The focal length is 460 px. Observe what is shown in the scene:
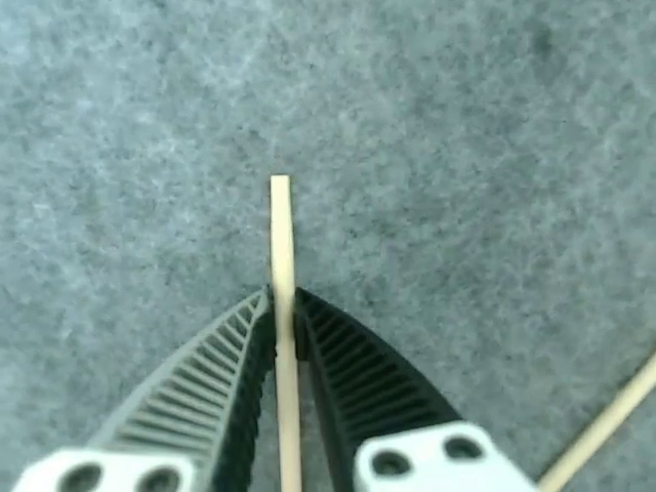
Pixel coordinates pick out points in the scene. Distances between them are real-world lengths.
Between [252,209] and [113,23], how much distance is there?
0.048 m

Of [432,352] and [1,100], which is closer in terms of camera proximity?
[1,100]

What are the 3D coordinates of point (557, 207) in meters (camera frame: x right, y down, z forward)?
(0.063, -0.011, 0.128)

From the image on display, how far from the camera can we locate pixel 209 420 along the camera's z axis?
8.4cm

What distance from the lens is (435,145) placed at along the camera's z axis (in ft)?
0.381

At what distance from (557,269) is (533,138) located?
0.038 meters

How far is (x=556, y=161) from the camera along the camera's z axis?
124 millimetres

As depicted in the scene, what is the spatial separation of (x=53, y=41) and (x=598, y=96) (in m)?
0.129

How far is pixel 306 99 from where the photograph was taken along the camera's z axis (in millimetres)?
107

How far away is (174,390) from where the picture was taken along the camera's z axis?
90 millimetres

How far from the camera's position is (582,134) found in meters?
0.124

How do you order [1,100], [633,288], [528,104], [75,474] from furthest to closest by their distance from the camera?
[633,288], [528,104], [1,100], [75,474]

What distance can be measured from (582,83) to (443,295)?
0.066 metres

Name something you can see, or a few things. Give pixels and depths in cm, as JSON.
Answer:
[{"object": "wooden chopstick", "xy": [281, 231], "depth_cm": 11.3}]

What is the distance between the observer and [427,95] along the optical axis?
11.3 cm

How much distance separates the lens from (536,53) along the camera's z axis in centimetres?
11.6

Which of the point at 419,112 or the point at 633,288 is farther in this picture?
the point at 633,288

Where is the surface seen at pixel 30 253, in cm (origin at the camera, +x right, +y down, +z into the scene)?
(-6.6, 0.1, 10.3)
